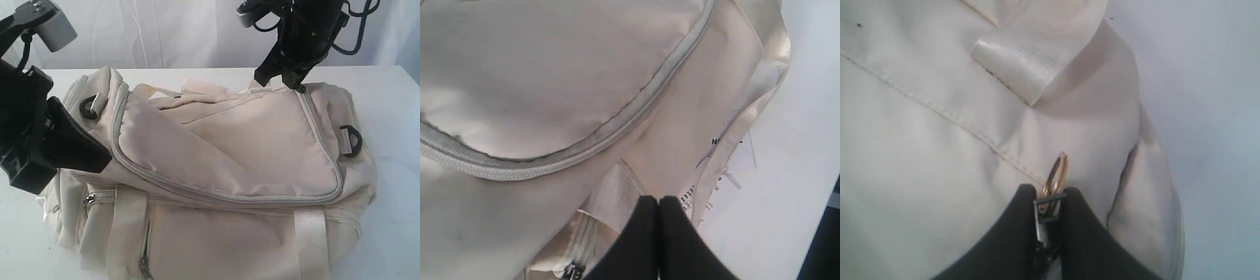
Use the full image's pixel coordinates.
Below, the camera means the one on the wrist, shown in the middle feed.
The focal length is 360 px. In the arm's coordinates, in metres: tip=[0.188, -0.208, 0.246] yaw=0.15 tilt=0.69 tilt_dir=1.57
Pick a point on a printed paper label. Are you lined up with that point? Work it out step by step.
Printed paper label: at (745, 159)
Going straight down, the gripper lands at: (623, 239)
Gap right in the image ≈ 0.122 m
Gap up in the image ≈ 0.078 m
Image right, in the arm's axes = (cos(yaw), sin(yaw)) = (cos(0.15), sin(0.15)) = (0.989, 0.149)
Image up, in the arm's axes = (-sin(yaw), cos(yaw)) = (-0.149, 0.989)
Move = gap right × image right + gap up × image up = 0.122 × (0.989, 0.149) + 0.078 × (-0.149, 0.989) = (0.109, 0.095) m
Target = tip + move = (0.188, -0.208) + (0.109, 0.095) = (0.297, -0.113) m
Length of the move = √(0.109² + 0.095²) = 0.145 m
Lined up (within 0.02 m)? 0.145 ≥ 0.02, so no
